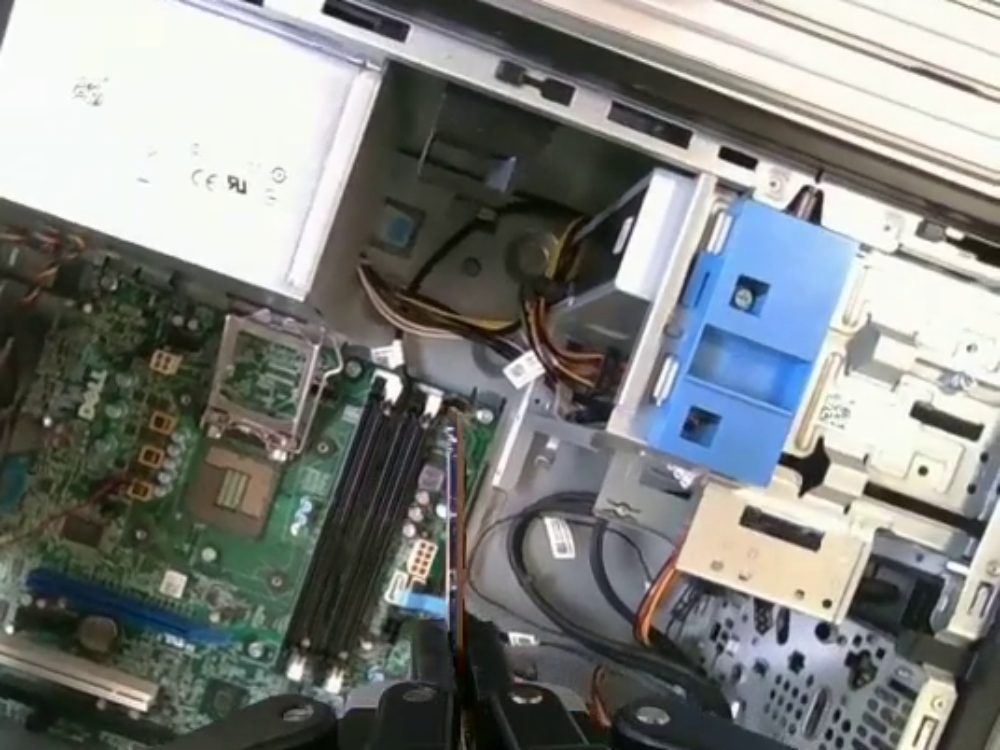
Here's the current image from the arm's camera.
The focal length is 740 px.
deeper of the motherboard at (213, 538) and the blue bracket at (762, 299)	motherboard
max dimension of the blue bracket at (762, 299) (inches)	3
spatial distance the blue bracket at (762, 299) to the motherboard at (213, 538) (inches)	11
